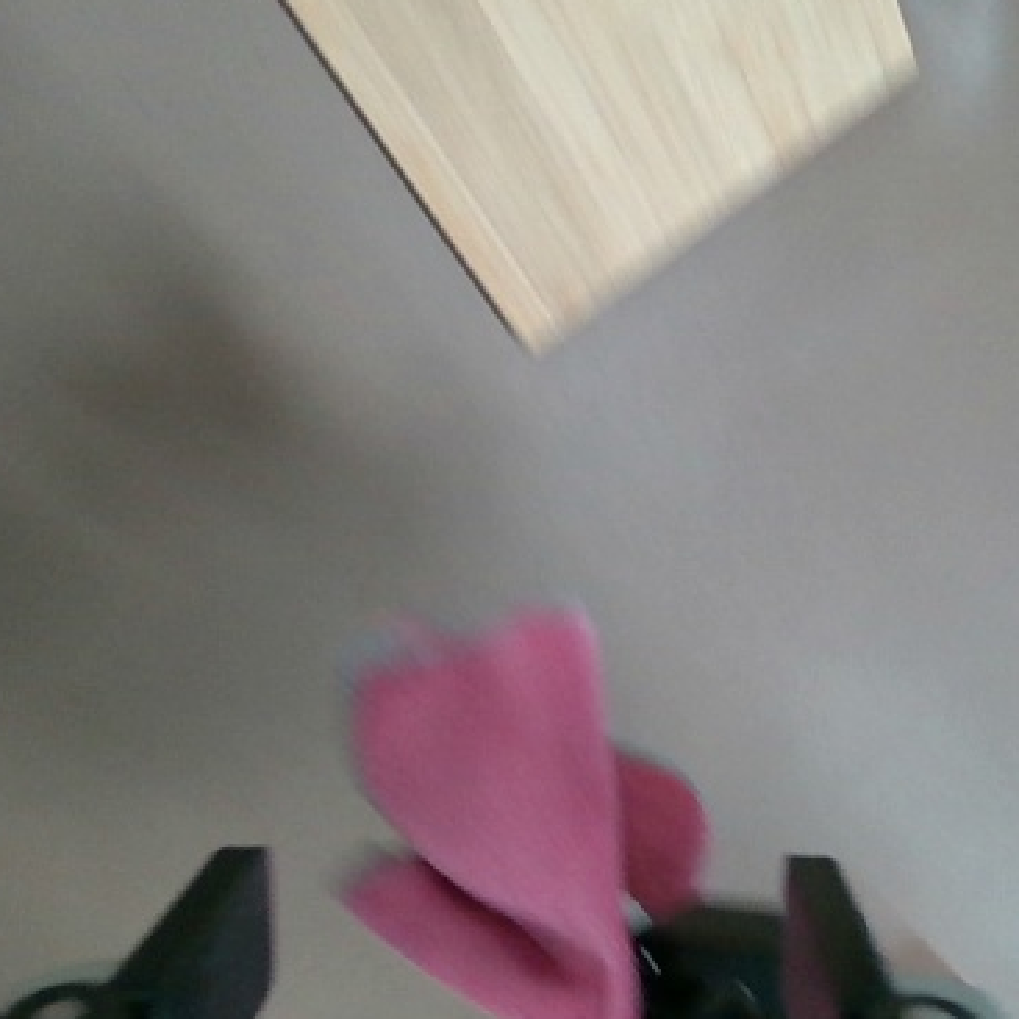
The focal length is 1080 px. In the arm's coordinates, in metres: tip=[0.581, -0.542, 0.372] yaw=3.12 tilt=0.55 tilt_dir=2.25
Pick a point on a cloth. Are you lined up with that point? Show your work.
Cloth: at (506, 806)
Where the gripper would land: (434, 723)
Offset right in the picture ~ 0.009 m
Offset up in the picture ~ -0.011 m
Picture right, in the arm's axes = (cos(yaw), sin(yaw)) = (cos(3.12), sin(3.12)) = (-1.000, 0.022)
Picture up, in the arm's axes = (-sin(yaw), cos(yaw)) = (-0.022, -1.000)
Move = offset right * picture right + offset up * picture up = 0.009 * (-1.000, 0.022) + (-0.011) * (-0.022, -1.000) = (-0.009, 0.011) m
New position = tip + move = (0.581, -0.542) + (-0.009, 0.011) = (0.572, -0.531) m
Distance to move = sqrt((-0.009)**2 + 0.011**2) = 0.014 m
Lined up (within 0.02 m)? 0.014 < 0.02, so yes
